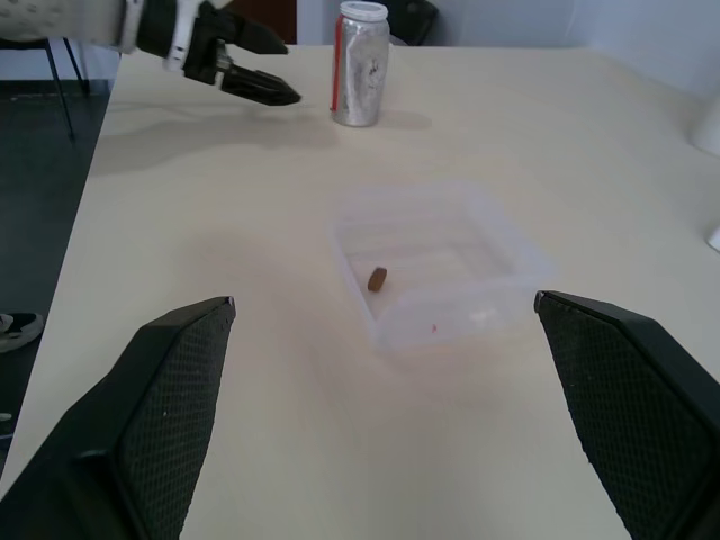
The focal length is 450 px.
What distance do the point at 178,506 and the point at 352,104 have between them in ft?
1.436

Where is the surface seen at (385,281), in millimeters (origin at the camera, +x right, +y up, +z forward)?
(20, -8, 291)

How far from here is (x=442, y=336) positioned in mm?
257

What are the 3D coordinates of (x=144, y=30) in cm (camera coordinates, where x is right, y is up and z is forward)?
(-16.1, 18.3, 33.6)

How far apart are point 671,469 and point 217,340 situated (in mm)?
80

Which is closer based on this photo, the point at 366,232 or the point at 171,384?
the point at 171,384

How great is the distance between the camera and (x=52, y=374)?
0.228m

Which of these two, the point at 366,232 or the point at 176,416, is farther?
the point at 366,232

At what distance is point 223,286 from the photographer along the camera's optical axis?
0.277 meters

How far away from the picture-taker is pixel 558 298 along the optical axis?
9.4 centimetres

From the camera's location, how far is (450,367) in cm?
24.4

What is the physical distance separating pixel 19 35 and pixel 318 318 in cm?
29.9

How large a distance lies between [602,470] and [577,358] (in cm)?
2.0

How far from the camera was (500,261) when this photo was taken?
314 mm

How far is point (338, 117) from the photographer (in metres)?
0.468

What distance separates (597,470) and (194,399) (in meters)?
0.072

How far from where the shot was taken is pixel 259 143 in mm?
424

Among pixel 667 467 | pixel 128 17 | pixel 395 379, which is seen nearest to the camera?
pixel 667 467

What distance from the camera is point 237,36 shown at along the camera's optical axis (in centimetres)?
37.0

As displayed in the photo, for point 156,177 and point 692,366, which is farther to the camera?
point 156,177

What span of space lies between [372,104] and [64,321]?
0.344 meters

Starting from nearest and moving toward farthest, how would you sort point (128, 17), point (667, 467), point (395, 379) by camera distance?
point (667, 467) → point (395, 379) → point (128, 17)

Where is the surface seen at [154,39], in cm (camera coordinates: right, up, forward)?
(-15.5, 17.9, 34.1)
